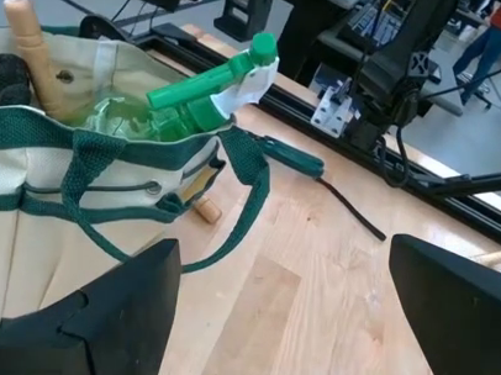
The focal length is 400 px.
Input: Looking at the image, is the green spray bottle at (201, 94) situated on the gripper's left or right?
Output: left
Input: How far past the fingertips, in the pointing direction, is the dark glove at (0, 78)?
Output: about 14.2 centimeters
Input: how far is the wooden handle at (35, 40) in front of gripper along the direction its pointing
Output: about 16.2 centimeters
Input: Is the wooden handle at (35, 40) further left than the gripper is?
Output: yes
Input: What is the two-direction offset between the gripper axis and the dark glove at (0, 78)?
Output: 15.5 centimeters left, then 3.2 centimeters up
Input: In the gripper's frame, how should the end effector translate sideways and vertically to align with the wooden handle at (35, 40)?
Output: 14.1 centimeters left, then 5.3 centimeters up
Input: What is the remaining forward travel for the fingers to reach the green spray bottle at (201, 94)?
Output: about 13.6 centimeters
